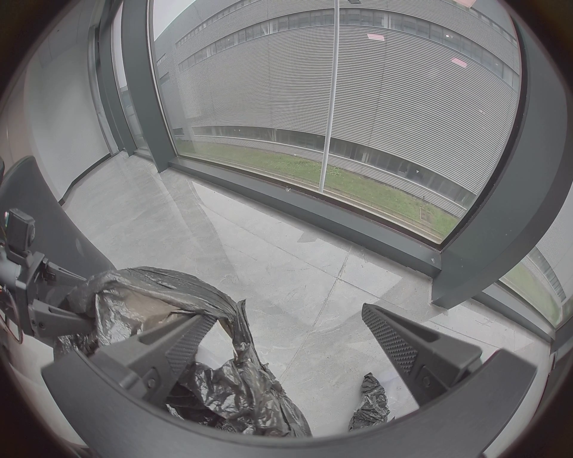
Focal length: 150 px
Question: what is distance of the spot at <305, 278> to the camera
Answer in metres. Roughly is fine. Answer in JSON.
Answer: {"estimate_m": 0.35}

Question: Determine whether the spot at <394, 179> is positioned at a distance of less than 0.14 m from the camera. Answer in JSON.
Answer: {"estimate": false}

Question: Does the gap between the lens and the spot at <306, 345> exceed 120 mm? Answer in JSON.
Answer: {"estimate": true}

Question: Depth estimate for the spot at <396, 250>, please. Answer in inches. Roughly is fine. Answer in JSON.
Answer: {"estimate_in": 14}

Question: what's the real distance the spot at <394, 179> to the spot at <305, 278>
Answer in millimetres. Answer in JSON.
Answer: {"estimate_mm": 334}

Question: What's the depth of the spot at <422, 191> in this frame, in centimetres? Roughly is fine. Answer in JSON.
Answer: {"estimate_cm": 31}

